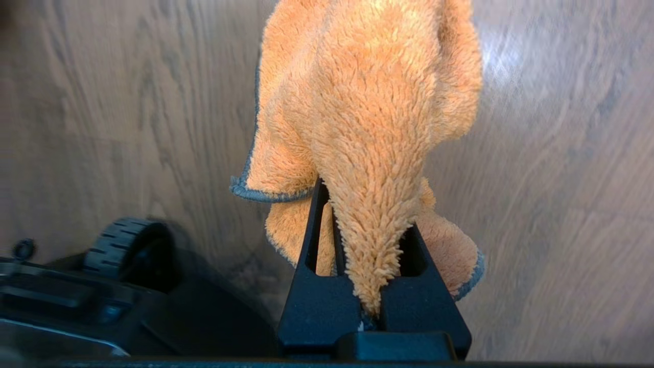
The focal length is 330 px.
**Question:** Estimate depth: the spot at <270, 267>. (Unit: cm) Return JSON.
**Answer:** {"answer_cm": 53.1}

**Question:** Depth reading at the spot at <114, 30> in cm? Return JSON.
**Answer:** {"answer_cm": 42.6}

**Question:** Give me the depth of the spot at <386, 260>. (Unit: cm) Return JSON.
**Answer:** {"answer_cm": 8.1}

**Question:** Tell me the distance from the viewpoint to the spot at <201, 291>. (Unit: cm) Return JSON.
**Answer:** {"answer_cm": 48.4}

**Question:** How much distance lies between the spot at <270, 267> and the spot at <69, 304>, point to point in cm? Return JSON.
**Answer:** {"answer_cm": 26.1}

